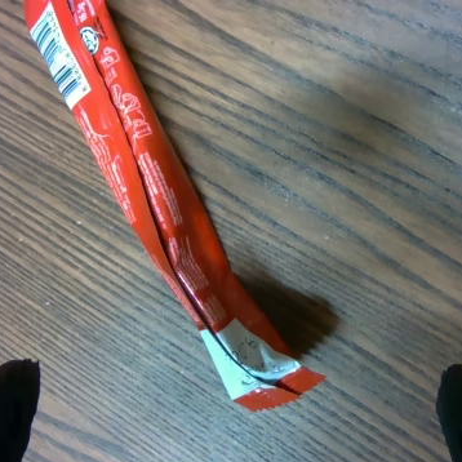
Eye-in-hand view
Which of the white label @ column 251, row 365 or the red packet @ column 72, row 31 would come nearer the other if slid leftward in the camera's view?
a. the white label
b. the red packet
a. the white label
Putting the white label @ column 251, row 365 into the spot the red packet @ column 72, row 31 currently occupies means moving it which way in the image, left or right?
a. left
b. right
a. left
